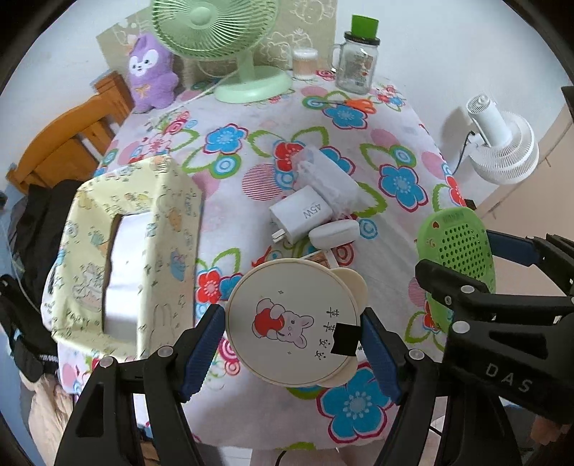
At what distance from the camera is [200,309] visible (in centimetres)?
22.6

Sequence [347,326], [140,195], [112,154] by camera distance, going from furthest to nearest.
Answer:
[112,154] > [140,195] > [347,326]

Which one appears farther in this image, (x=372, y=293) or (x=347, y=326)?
(x=372, y=293)

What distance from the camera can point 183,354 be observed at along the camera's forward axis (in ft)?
0.238

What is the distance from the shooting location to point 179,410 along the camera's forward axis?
48 millimetres

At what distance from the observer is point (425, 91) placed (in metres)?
0.448

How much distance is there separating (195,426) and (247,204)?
0.283m

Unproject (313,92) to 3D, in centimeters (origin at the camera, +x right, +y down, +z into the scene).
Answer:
(4.9, -33.0, 37.3)

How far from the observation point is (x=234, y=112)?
1.156 feet

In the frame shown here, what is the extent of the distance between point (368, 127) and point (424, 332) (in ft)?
1.102

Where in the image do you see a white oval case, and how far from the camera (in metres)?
[334,233], 0.218 metres

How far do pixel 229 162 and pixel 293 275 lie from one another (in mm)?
252

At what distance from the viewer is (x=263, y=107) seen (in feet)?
1.159

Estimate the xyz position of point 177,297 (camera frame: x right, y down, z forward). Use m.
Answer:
(-0.105, 0.044, 0.184)

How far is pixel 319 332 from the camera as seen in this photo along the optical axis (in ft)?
0.355

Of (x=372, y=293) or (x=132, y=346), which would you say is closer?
(x=132, y=346)

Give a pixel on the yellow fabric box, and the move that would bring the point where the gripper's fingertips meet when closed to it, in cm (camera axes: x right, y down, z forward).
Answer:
[122, 244], offset (-23.7, -4.4, 11.8)

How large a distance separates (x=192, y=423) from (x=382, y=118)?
0.565 metres

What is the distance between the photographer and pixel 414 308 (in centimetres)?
22.0

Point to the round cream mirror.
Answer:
(291, 323)

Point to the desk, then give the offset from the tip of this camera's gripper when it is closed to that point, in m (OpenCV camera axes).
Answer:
(251, 186), offset (-0.050, -0.119, 0.151)
